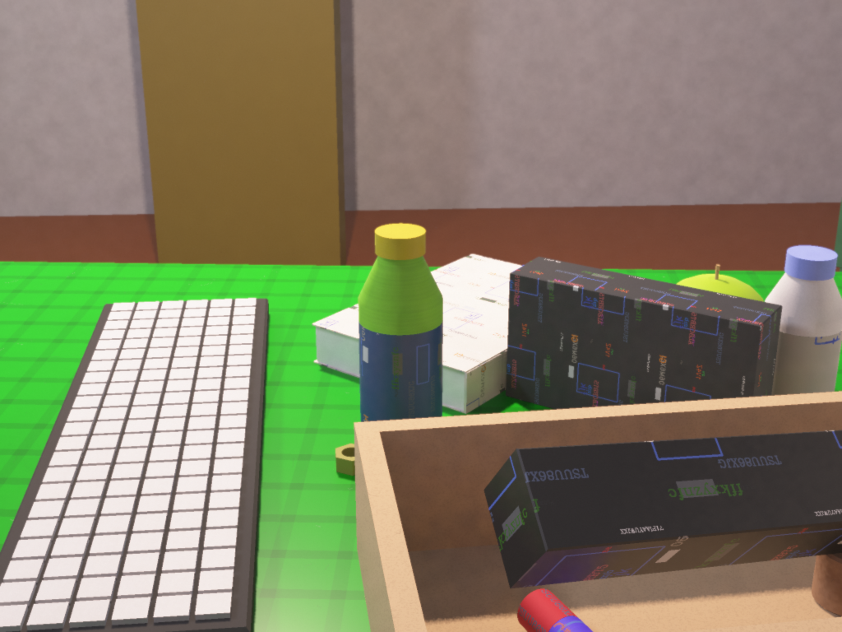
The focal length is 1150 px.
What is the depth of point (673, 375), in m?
0.71
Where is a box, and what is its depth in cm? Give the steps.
Location: (631, 340)
Endpoints: (508, 328), (775, 361)
Size in pixels = sqrt((775 - 508)^2 + (361 - 328)^2) = 269 px
Physical size ≈ 17.2 cm
Distance from the camera = focal length * physical size / size in pixels = 1150 * 17.2 / 269 = 73.5 cm
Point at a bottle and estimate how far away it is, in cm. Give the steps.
Location: (400, 330)
Endpoints: (358, 322), (442, 322)
Size in pixels = 442 - 358 = 84 px
Physical size ≈ 5.0 cm
Distance from the camera = focal length * physical size / size in pixels = 1150 * 5.0 / 84 = 68.5 cm
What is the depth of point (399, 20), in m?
3.22
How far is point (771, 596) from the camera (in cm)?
57.1
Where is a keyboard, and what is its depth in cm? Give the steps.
Location: (148, 479)
Endpoints: (38, 460), (260, 471)
Size in pixels = sqrt((260 - 38)^2 + (471 - 460)^2) = 222 px
Physical size ≈ 13.2 cm
Distance from the camera = focal length * physical size / size in pixels = 1150 * 13.2 / 222 = 68.4 cm
